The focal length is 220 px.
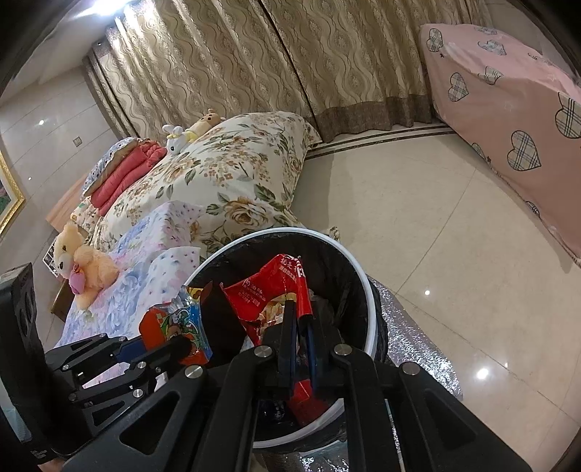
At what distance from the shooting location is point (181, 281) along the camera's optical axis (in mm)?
322

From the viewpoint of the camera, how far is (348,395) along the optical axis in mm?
60

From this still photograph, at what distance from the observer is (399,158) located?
3.704 feet

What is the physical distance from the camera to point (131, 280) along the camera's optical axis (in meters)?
0.347

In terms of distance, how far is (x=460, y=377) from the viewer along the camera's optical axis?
400mm

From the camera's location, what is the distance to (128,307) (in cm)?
30.6

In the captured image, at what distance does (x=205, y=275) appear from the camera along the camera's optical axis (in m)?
0.236

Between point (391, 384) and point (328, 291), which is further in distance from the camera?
point (328, 291)

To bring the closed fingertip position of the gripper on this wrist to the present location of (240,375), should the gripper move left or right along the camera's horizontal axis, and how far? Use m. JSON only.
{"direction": "left", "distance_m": 0.020}

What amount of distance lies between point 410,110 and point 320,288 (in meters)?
1.706

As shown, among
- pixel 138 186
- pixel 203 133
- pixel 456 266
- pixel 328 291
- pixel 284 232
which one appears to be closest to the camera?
pixel 284 232

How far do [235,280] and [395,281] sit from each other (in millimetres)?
587

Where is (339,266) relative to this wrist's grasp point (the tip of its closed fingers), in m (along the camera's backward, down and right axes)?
(-0.067, -0.022, 0.038)

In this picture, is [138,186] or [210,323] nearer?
[210,323]

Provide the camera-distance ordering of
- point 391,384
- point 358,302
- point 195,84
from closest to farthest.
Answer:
point 391,384 < point 358,302 < point 195,84

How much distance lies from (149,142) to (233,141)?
0.924 metres

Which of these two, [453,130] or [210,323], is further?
[453,130]

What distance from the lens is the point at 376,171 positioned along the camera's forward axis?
44.01 inches

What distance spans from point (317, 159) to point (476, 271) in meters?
1.186

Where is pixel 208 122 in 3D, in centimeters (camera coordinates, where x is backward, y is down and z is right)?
(-106.3, -72.5, -49.7)

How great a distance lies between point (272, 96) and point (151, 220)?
4.562ft

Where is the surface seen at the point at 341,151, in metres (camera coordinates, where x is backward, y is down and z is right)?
(-1.403, -0.671, 0.317)

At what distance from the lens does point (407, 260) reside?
71.1 cm

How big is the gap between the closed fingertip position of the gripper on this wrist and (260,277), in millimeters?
32

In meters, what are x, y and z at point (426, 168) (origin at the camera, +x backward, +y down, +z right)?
(-0.991, -0.432, 0.699)

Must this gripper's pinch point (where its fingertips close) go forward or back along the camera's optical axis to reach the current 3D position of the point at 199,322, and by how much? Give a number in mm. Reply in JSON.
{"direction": "forward", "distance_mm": 32}

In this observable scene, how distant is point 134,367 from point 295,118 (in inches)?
57.68
